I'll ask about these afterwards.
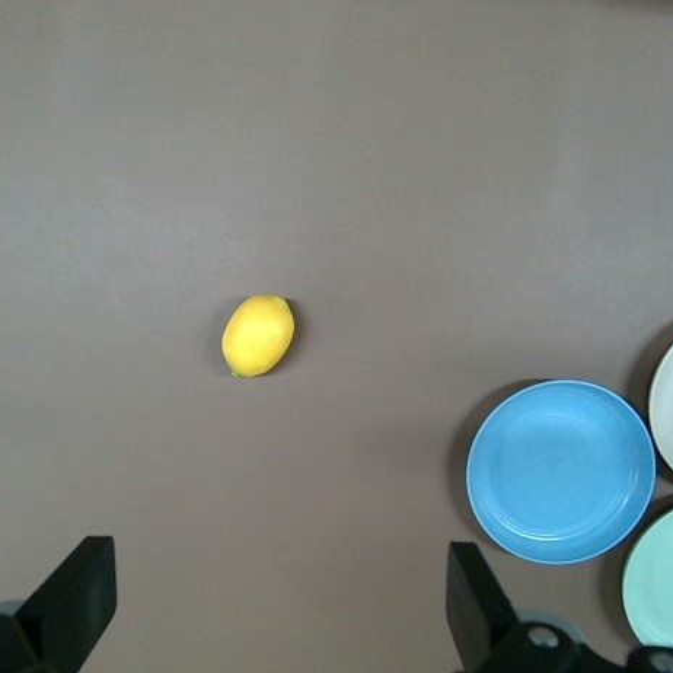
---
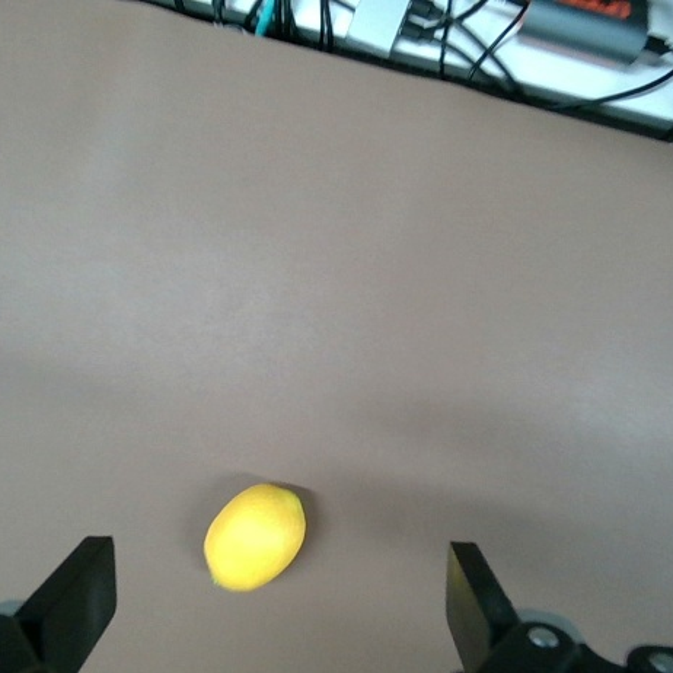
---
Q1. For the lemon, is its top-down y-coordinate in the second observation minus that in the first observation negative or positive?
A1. positive

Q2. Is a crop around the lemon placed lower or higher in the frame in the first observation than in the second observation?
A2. higher

